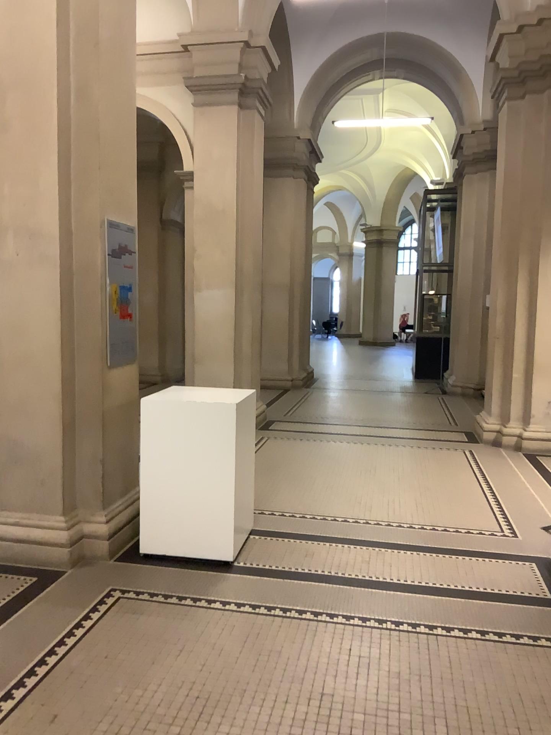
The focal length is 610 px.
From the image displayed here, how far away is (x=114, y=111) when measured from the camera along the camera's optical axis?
3.73 metres

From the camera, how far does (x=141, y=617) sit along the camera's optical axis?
3051mm

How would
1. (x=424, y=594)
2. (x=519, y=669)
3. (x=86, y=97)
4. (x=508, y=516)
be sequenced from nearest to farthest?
(x=519, y=669), (x=424, y=594), (x=86, y=97), (x=508, y=516)

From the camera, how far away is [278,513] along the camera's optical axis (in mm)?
4570

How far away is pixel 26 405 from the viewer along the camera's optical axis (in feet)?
12.3

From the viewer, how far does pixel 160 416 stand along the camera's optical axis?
3.72 meters

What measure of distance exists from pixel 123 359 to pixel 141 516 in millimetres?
1011

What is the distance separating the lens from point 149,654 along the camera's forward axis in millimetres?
2730

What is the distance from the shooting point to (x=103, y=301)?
12.6 feet

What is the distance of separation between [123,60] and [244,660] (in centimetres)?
338

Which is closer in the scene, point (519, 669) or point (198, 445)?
point (519, 669)

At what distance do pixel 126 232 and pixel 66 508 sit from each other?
1.75m

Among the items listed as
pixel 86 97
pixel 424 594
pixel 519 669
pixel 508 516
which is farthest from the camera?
pixel 508 516

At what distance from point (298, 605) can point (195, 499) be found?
91 centimetres

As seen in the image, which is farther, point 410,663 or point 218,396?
point 218,396

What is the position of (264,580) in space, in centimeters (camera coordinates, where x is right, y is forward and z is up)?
(-6, 351, -126)

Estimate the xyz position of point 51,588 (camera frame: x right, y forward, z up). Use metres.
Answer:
(-1.20, 3.31, -1.24)

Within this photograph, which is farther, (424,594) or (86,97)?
(86,97)

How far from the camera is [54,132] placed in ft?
11.6

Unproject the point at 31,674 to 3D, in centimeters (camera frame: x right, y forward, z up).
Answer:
(-101, 256, -132)

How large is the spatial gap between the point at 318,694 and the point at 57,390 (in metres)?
2.25

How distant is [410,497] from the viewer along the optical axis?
4.93 meters

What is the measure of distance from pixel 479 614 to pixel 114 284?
2830 millimetres
